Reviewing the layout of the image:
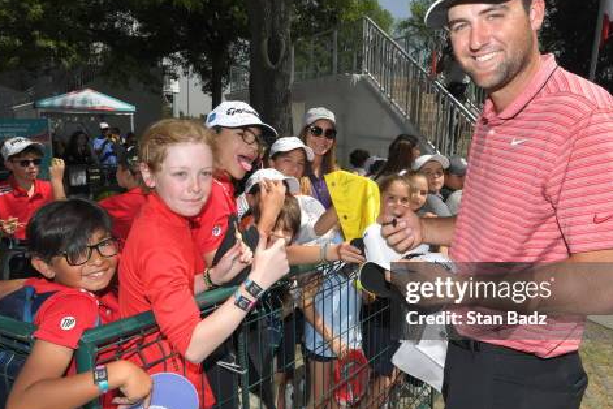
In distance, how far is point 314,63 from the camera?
48.4ft

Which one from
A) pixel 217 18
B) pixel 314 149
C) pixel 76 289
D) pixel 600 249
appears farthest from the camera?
pixel 217 18

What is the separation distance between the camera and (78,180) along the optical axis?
1261cm

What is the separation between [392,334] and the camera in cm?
308

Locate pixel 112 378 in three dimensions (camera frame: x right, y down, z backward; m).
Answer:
(-0.59, 0.53, -1.58)

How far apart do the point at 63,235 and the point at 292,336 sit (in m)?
1.29

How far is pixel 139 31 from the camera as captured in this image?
2403 centimetres

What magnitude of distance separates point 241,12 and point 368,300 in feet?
65.9

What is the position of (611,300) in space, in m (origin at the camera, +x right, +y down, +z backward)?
(0.85, 0.27, -1.40)

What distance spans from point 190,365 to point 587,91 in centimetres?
165

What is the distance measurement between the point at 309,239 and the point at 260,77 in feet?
16.6

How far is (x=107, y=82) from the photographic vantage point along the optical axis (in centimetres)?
2526

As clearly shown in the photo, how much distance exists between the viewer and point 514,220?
1619mm

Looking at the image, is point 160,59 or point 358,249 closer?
point 358,249

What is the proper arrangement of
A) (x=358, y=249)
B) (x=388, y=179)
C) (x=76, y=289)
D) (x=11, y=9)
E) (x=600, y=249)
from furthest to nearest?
(x=11, y=9)
(x=388, y=179)
(x=358, y=249)
(x=76, y=289)
(x=600, y=249)

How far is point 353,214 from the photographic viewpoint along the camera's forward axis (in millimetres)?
3192

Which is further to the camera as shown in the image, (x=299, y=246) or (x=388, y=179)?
(x=388, y=179)

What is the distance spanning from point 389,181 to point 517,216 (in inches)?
79.3

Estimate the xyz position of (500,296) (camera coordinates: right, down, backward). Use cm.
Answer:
(61, 29, -160)

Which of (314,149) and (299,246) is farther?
(314,149)

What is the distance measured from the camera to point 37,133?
10956 mm

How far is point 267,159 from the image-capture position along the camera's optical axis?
457cm

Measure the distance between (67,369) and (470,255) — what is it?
1.40 metres
